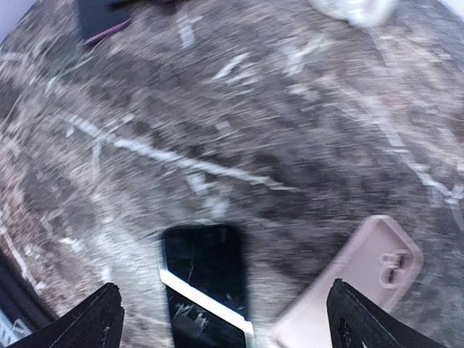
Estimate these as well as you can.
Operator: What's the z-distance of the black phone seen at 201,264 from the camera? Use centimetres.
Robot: approximately 19.9 cm
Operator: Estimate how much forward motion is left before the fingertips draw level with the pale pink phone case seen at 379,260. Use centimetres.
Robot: approximately 7.6 cm
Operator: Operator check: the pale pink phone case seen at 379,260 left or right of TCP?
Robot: right
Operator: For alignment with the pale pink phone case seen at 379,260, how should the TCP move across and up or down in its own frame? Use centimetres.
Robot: 14.2 cm to the right, then 6.7 cm down
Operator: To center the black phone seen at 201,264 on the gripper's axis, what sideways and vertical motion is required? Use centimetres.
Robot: 2.0 cm to the left, then 6.7 cm down
